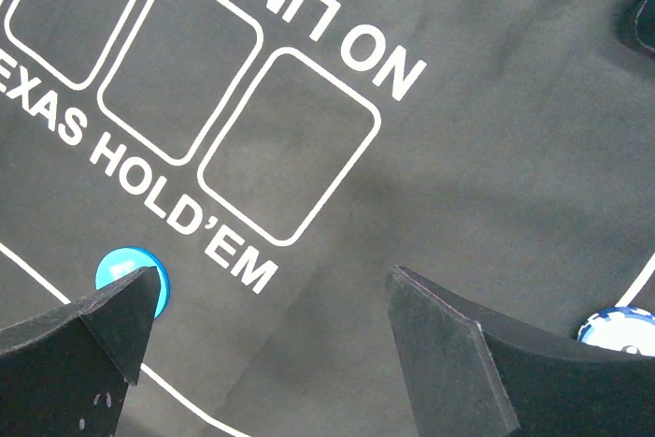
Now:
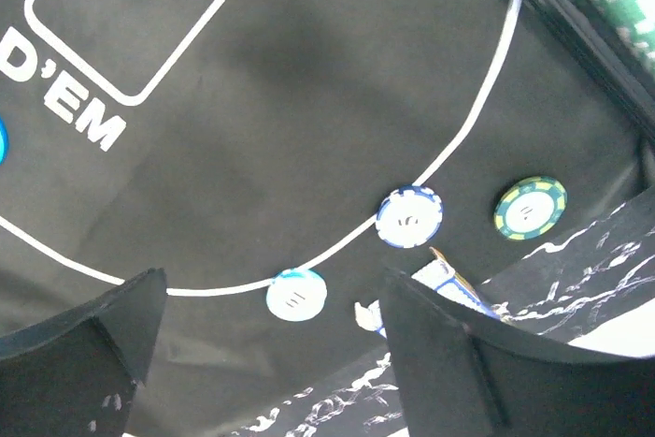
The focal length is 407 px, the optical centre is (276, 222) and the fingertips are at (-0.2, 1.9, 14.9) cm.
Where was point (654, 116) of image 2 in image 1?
out of view
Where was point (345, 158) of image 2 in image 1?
[510, 284]
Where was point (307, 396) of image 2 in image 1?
out of view
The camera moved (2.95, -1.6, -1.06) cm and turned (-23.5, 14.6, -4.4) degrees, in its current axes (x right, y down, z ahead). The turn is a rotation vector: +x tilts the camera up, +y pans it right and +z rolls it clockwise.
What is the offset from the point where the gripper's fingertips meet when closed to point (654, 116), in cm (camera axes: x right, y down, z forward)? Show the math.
Same point in image 1: out of view, so can't triangulate
Depth by eye: about 19.2 cm
Right of the camera: about 18.1 cm
Down from the camera: about -5.0 cm
Offset = (right, down, depth) - fingertips = (18.1, -5.0, 19.2) - (-0.2, 1.9, 14.9) = (18.3, -6.9, 4.3) cm
Between the fingers? no
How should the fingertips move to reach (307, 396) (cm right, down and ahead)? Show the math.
Same point in image 1: out of view, so can't triangulate
Depth by eye: about 35.7 cm
Right of the camera: about 2.8 cm
Down from the camera: about 15.4 cm
Offset = (right, down, depth) - fingertips = (2.8, 15.4, 35.7) - (-0.2, 1.9, 14.9) = (3.0, 13.5, 20.8) cm
Between the fingers? no
